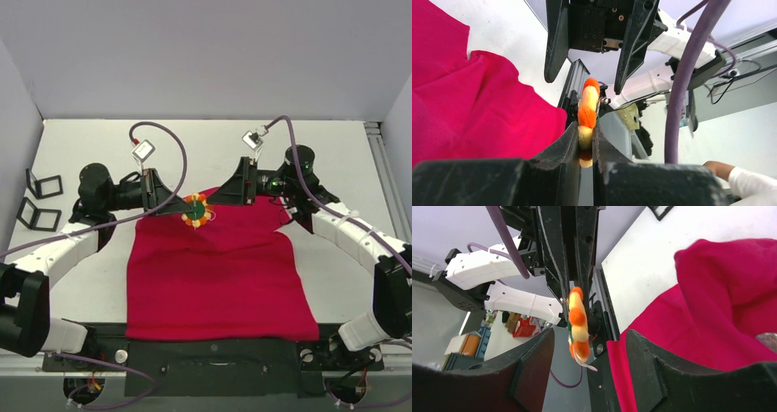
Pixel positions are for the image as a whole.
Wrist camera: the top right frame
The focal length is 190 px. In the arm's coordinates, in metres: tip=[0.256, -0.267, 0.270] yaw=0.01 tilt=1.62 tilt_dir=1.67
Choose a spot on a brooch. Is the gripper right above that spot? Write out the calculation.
Brooch: at (587, 112)
Going straight down, the gripper lands at: (427, 185)
Error right in the picture ≈ -0.024 m (measured parallel to the ground, though from here the point appears right of the landing spot)
Error up in the picture ≈ -0.012 m (measured parallel to the ground, though from here the point appears above the landing spot)
Picture right, in the arm's axes = (cos(yaw), sin(yaw)) = (cos(0.01), sin(0.01)) = (1.000, 0.010)
Picture up, in the arm's axes = (-sin(yaw), cos(yaw)) = (-0.010, 1.000)
Move = error right × picture right + error up × picture up = -0.024 × (1.000, 0.010) + (-0.012) × (-0.010, 1.000) = (-0.024, -0.012) m
Goal = tip + move = (0.256, -0.267) + (-0.024, -0.012) = (0.232, -0.279) m
Length of the move = √((-0.024)² + (-0.012)²) = 0.027 m
Lined up (within 0.02 m)? 0.027 ≥ 0.02, so no
